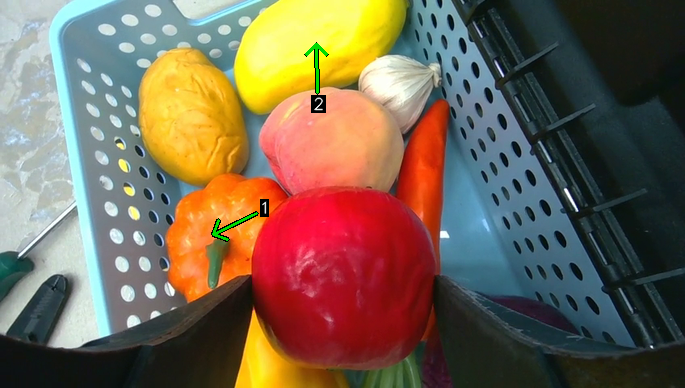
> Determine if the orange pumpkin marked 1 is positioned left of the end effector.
yes
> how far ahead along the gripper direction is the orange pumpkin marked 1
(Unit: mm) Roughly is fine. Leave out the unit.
41
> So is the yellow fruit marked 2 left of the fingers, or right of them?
left
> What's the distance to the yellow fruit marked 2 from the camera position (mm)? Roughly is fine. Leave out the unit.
205
